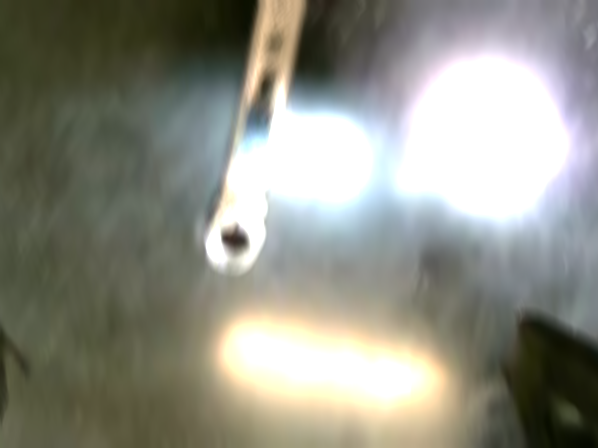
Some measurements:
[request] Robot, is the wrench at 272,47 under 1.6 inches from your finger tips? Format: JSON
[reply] {"answer": false}
